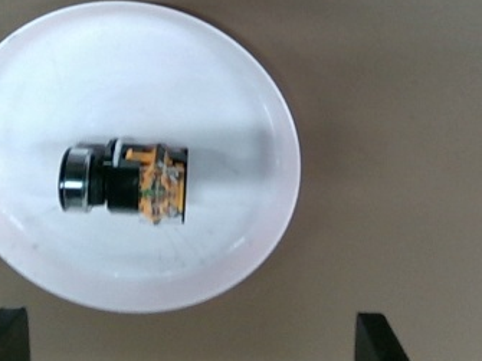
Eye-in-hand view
jaw alignment to the plate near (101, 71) ... 2.3 inches left / 2.8 inches up
the plate distance along gripper axis ... 5.6 inches
